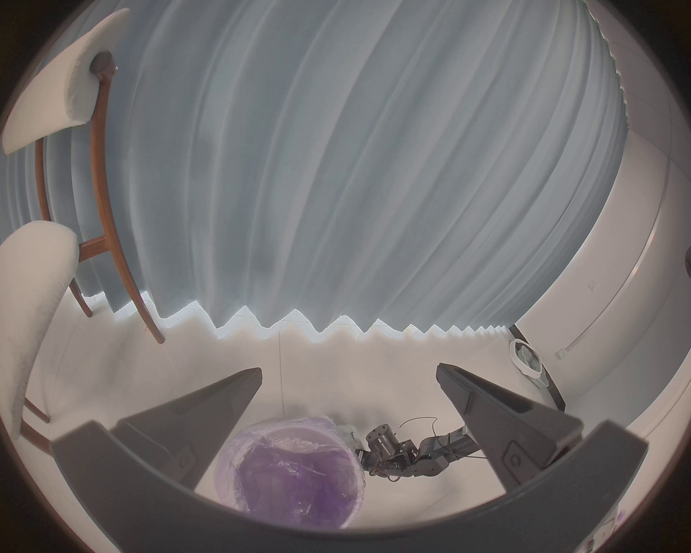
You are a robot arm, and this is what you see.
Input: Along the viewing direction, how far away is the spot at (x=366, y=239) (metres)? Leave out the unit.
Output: 0.479
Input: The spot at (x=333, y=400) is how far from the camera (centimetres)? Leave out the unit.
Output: 54.9
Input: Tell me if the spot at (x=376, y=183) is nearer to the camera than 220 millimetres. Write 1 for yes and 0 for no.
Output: 0
